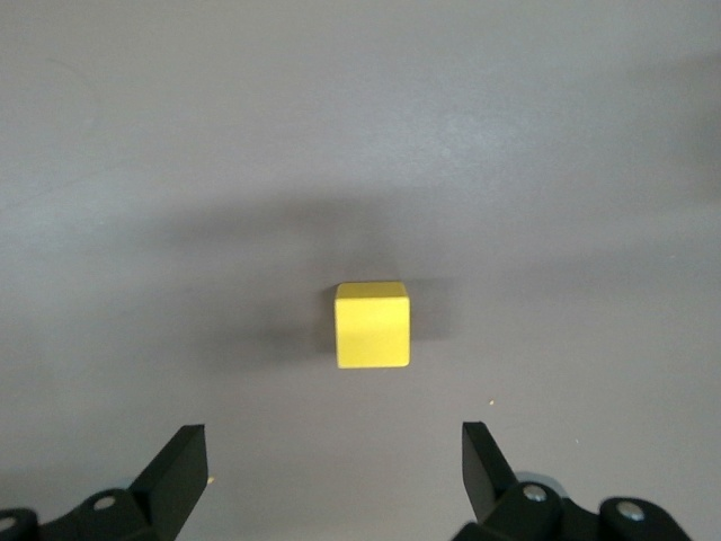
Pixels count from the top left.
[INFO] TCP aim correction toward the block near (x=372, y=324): right 1.8 centimetres; up 1.0 centimetres
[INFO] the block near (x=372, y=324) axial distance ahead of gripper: 13.1 centimetres
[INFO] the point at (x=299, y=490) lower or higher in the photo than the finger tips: lower
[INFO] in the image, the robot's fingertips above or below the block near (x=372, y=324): below
